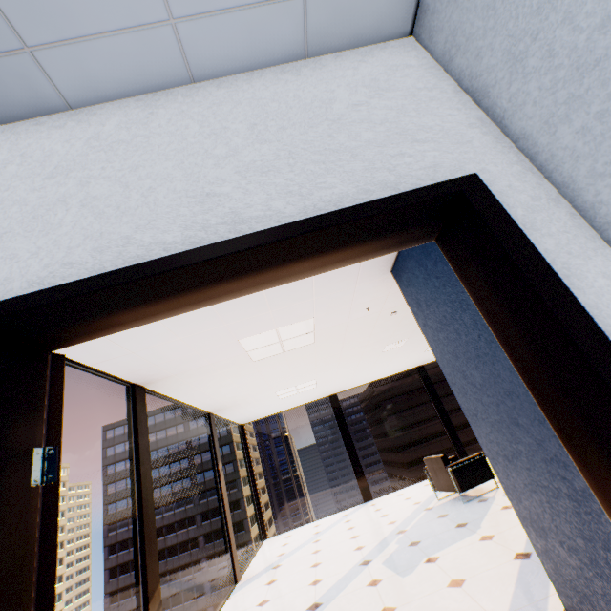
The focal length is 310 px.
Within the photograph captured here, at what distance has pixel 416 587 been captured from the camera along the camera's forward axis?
3.23 metres

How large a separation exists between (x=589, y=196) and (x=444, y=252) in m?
0.41

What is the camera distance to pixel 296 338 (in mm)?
4316

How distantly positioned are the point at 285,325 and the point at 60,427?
2892 mm

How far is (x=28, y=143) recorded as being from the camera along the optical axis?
3.81 feet

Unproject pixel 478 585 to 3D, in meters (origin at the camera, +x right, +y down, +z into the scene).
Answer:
(1.64, 2.65, 2.89)

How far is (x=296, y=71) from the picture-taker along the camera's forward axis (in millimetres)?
1303

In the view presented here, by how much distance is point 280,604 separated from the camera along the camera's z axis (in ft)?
13.0

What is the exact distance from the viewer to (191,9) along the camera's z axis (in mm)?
1090

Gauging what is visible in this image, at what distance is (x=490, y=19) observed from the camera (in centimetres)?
100

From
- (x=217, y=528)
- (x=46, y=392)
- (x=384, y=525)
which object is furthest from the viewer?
(x=217, y=528)

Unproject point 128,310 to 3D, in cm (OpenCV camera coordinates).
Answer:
(-55, 2, 96)

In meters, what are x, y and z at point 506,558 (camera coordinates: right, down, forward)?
(2.09, 2.64, 3.18)

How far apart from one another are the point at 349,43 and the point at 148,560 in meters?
4.59

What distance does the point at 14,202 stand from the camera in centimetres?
103

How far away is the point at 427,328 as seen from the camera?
2943 mm

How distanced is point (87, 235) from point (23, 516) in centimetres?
78

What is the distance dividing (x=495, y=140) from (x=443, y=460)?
6211 millimetres

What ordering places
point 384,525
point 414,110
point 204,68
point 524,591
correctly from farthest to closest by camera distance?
point 384,525 → point 524,591 → point 204,68 → point 414,110

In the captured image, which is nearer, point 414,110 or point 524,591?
point 414,110

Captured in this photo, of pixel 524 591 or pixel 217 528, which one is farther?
pixel 217 528

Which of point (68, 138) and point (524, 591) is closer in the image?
point (68, 138)

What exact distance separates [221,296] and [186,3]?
3.41 feet
